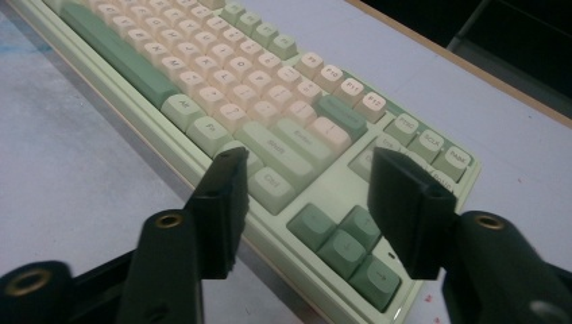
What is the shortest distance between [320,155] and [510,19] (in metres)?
1.590

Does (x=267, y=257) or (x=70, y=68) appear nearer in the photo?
(x=267, y=257)

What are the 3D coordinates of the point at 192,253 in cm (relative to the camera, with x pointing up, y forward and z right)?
(-1.9, 6.1, -1.9)

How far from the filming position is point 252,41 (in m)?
0.222

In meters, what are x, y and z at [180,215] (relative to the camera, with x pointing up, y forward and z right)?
(-0.013, 0.073, -0.026)

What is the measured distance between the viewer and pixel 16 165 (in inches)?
5.95

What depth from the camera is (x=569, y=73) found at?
4.073 ft

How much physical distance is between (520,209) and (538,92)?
1.513 metres

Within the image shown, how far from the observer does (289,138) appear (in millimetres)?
172

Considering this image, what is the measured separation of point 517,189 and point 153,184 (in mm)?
284

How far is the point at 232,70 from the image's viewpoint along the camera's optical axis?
204 mm

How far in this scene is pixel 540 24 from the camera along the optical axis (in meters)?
1.224

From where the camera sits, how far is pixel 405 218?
8.0 cm

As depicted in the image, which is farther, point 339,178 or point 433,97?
point 433,97

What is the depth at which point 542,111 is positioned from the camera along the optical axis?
1.245 ft

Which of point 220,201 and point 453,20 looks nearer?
point 220,201

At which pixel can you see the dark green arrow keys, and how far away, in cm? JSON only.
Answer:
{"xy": [351, 246], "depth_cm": 13.6}

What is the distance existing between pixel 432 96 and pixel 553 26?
1.387 metres
